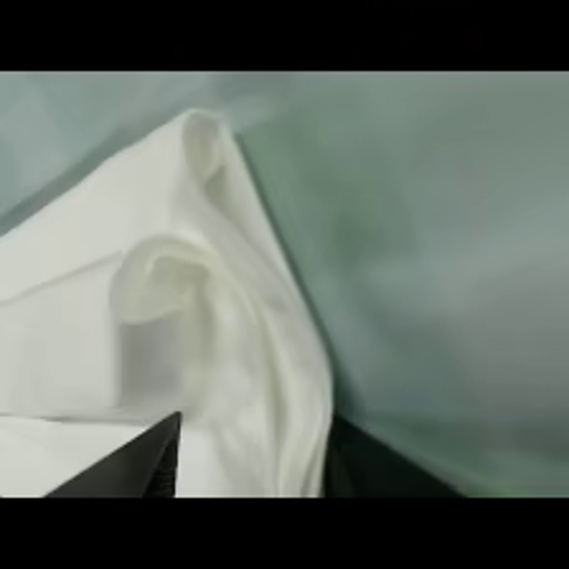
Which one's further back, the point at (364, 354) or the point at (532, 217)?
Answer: Looks like the point at (364, 354).
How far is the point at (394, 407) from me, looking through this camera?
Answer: It's about 16.5 centimetres away.
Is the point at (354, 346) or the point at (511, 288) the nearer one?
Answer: Looks like the point at (511, 288).
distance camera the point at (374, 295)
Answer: Depth: 15.3 centimetres.
